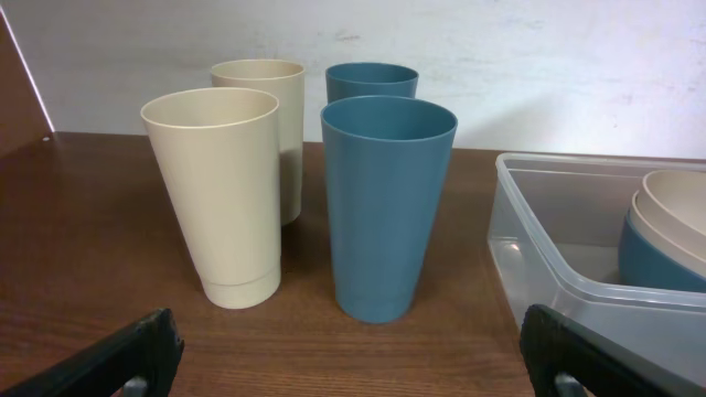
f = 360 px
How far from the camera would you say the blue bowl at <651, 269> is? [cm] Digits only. 28.5
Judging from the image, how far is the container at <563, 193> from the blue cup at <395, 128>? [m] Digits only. 0.206
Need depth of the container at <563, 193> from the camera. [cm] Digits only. 36.4
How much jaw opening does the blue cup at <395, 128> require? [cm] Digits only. 7.4
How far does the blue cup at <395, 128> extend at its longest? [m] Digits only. 0.179
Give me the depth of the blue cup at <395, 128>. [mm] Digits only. 280
